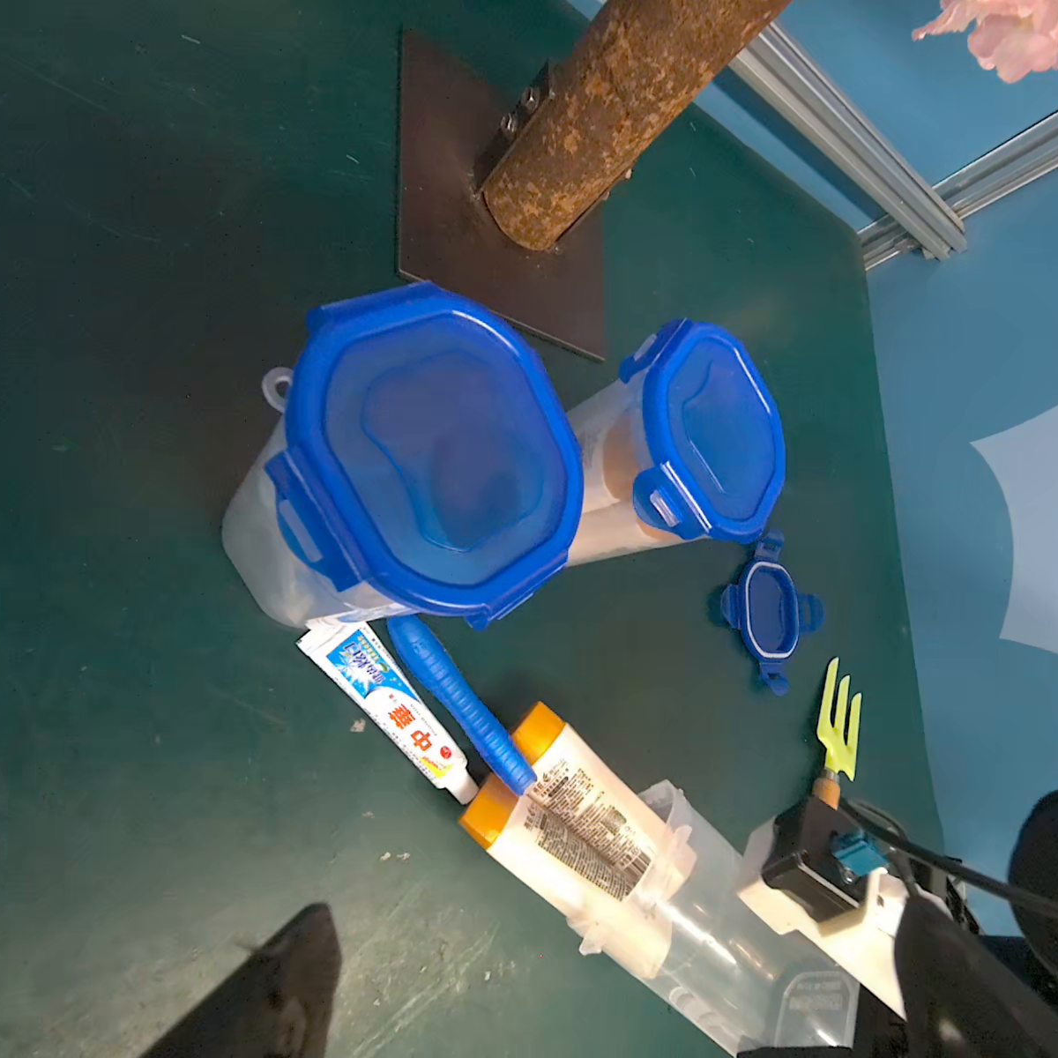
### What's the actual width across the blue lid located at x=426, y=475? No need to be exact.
Close to 84 millimetres.

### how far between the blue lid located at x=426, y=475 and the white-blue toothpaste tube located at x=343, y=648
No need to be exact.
144 millimetres or so.

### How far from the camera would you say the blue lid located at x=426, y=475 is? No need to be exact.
Approximately 161 millimetres.

